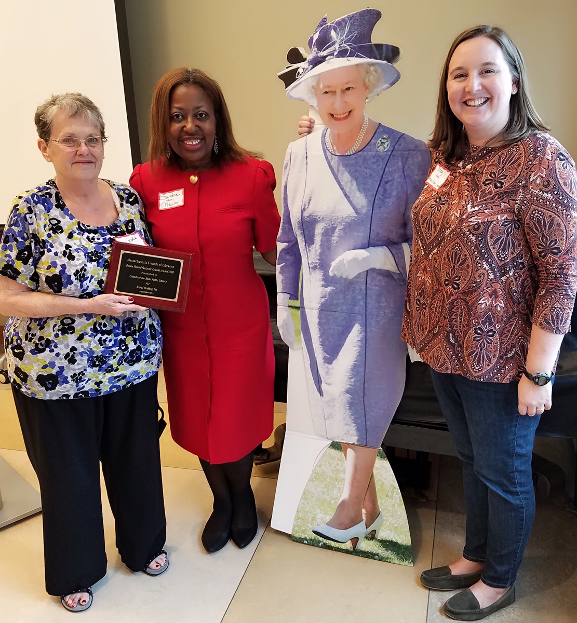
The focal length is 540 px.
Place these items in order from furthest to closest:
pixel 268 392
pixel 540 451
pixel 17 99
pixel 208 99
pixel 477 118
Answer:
pixel 17 99 > pixel 540 451 > pixel 268 392 > pixel 208 99 > pixel 477 118

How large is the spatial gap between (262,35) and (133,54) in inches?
30.6

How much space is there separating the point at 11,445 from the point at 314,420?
5.58 feet

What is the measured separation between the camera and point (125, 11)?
2.96 m

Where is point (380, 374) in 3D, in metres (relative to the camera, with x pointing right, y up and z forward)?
(0.30, -0.20, 1.72)

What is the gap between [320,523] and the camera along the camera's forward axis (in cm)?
192

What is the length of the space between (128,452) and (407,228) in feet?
3.63

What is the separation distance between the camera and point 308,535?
193 centimetres

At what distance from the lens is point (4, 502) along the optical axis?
2.20 meters

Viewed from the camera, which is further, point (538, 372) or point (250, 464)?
point (250, 464)

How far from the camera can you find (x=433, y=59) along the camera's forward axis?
2660 millimetres

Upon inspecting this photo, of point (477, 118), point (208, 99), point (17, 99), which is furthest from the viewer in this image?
point (17, 99)

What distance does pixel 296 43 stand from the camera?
113 inches

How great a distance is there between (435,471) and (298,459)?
0.76m

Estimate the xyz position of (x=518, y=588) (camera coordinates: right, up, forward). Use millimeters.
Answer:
(732, -884, 1708)

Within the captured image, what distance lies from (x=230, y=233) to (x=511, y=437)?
0.97 meters

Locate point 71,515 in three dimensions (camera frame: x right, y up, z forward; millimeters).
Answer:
(-656, -616, 1617)

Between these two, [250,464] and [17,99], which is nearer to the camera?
[250,464]

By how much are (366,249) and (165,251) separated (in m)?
0.59

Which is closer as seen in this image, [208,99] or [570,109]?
[208,99]

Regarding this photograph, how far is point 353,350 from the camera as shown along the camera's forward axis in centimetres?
172

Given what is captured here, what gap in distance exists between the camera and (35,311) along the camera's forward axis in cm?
140

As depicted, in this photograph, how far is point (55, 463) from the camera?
1.57 meters
